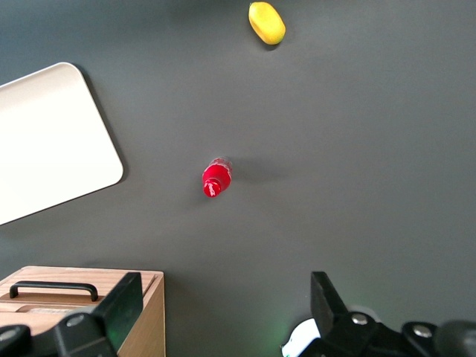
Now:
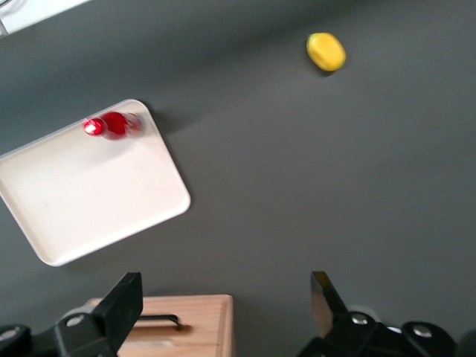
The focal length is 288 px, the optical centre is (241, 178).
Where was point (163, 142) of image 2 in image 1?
[97, 108]
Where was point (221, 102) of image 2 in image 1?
[158, 70]
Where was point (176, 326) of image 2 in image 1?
[92, 297]
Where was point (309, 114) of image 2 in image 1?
[249, 88]
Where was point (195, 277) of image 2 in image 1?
[129, 251]
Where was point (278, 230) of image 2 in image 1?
[214, 209]
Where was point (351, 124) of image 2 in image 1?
[294, 102]
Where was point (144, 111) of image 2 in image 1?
[77, 75]
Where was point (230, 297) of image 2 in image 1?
[161, 273]
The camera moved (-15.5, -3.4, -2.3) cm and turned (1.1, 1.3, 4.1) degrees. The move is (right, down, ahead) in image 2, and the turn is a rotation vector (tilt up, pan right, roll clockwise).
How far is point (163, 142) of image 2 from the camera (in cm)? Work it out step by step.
In image 1: (97, 108)
Lens distortion: small
With the camera's turn undone = (97, 108) rotated by (-1.1, -1.3, -4.1) degrees = (85, 124)
Shift in x = 85 - 163 = -78 px
Pixels from centre = 85 - 241 = -156 px
Depth = (focal length · move right - pixels from centre · move ahead) / shift = (288 · (-15.5) - (-156) · (-2.3)) / (-78) = (-4464 - 358.8) / (-78) = -4822.8 / (-78) = 61.8 cm
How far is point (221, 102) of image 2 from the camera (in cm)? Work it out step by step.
In image 1: (158, 70)
Lens distortion: small
With the camera's turn undone = (158, 70) rotated by (-1.1, -1.3, -4.1) degrees = (144, 82)
Shift in x = 144 - 221 = -77 px
Pixels from centre = 144 - 241 = -97 px
Depth = (focal length · move right - pixels from centre · move ahead) / shift = (288 · (-15.5) - (-97) · (-2.3)) / (-77) = (-4464 - 223.1) / (-77) = -4687.1 / (-77) = 60.9 cm
